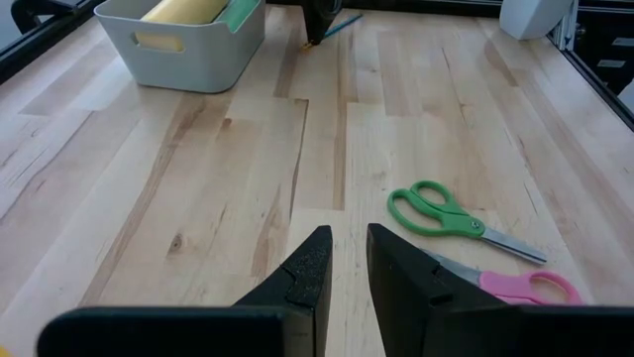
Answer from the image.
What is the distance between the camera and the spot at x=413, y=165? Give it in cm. Looking through the camera, the spot at x=413, y=165 is about 30.8 cm away.
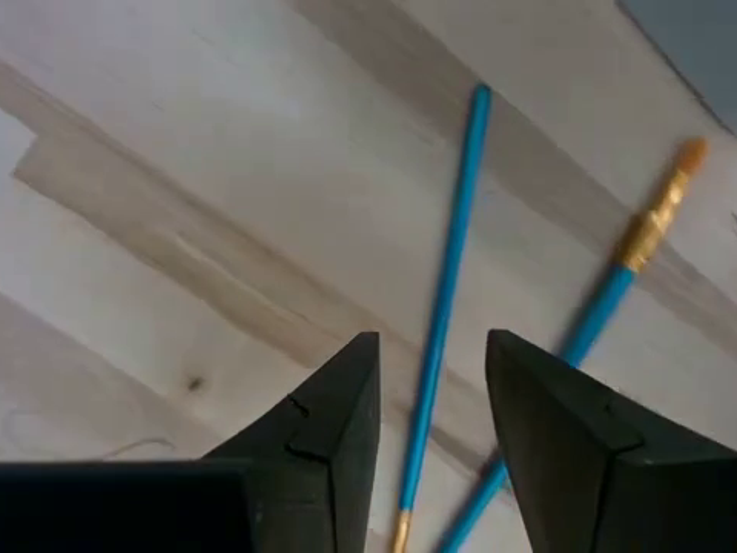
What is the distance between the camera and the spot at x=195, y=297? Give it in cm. Looking through the camera, the spot at x=195, y=297 is about 14.9 cm away.
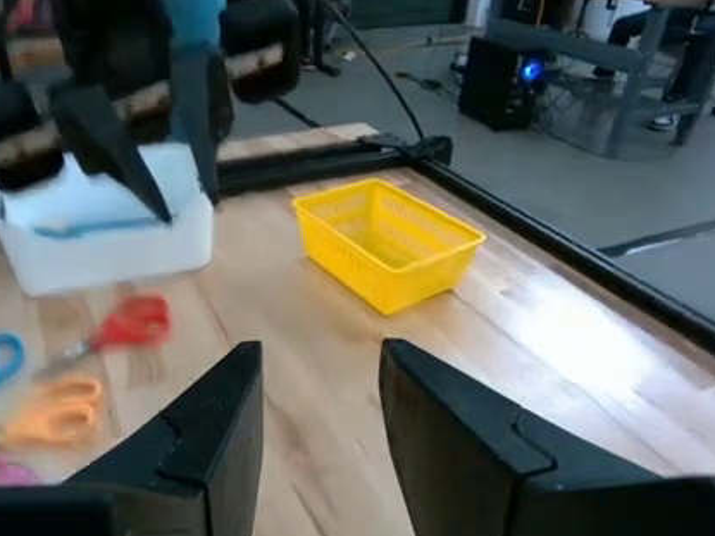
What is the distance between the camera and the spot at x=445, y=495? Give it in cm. Looking through the camera, the spot at x=445, y=495 is about 8.3 cm away.
